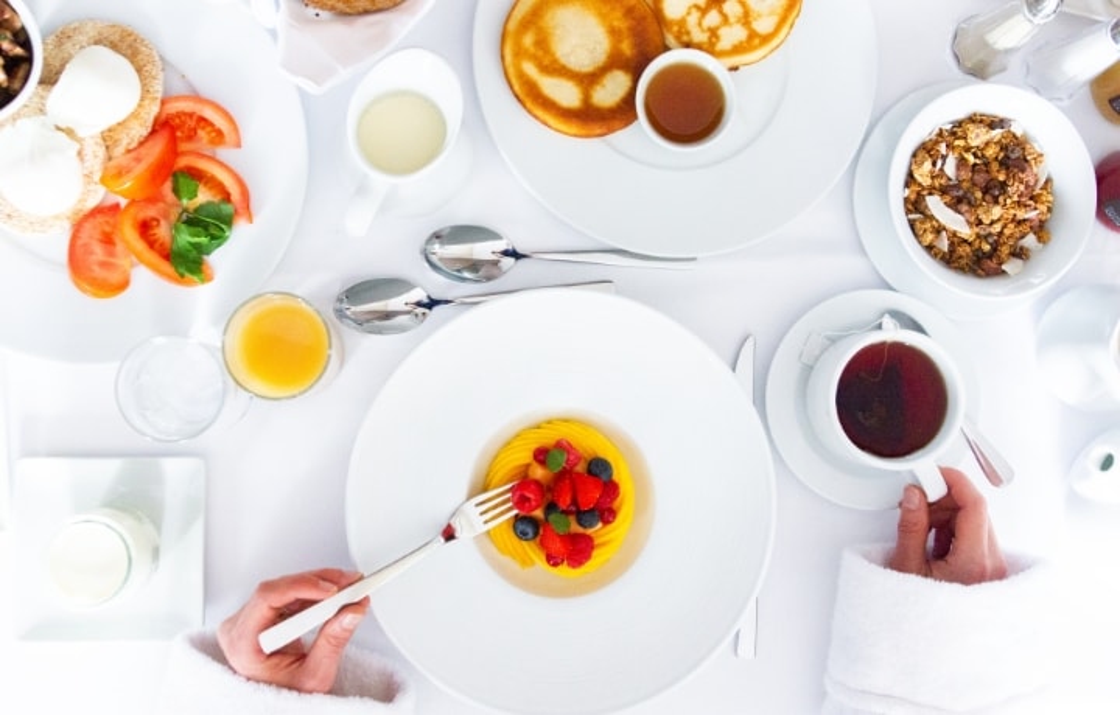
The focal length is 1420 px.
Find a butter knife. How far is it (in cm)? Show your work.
Position in the image: (750, 616)
Edge pixels: (747, 336), (747, 656)
Apparent size = 656 - 336 = 320 px
Physical size ~ 22.0 cm
Distance = focal length * physical size / apparent size = 1420 * 22.0 / 320 = 97.6 cm
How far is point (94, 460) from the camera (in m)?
0.95
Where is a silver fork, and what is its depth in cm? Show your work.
Position in the image: (353, 592)
Edge pixels: (260, 645), (512, 487)
Apparent size = sqrt((512 - 260)**2 + (645 - 487)**2) = 297 px
Physical size ~ 19.4 cm
Distance = focal length * physical size / apparent size = 1420 * 19.4 / 297 = 92.8 cm
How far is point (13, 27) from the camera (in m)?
0.90
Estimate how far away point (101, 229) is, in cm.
93.8
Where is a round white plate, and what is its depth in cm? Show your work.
Position in the image: (903, 247)
Edge pixels: (853, 188), (1086, 232)
Apparent size = sqrt((1086 - 853)**2 + (232 - 188)**2) = 237 px
Physical size ~ 16.3 cm
Distance = focal length * physical size / apparent size = 1420 * 16.3 / 237 = 97.7 cm
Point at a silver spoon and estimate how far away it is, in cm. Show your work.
Position in the image: (409, 303)
Edge pixels: (335, 310), (612, 285)
Apparent size = sqrt((612 - 335)**2 + (310 - 285)**2) = 278 px
Physical size ~ 18.7 cm
Distance = focal length * physical size / apparent size = 1420 * 18.7 / 278 = 95.5 cm
